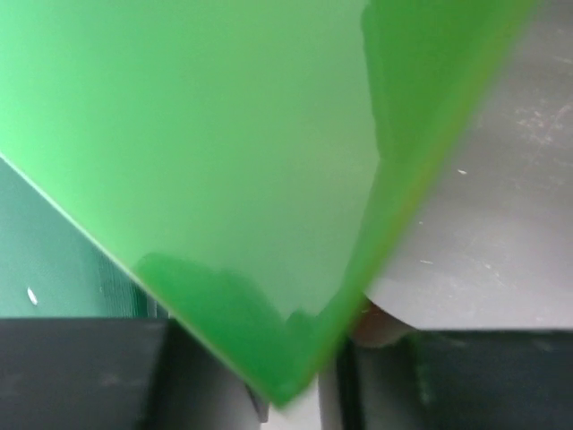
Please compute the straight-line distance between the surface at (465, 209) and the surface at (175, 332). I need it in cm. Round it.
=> Looks like 11 centimetres.
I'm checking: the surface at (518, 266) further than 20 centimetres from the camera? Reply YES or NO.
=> NO.
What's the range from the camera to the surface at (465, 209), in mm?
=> 114 millimetres or so.
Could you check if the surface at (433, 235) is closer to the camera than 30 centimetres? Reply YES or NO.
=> YES.
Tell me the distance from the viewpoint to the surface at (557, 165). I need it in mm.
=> Approximately 99 millimetres.
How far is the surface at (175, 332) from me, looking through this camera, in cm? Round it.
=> 4 centimetres.
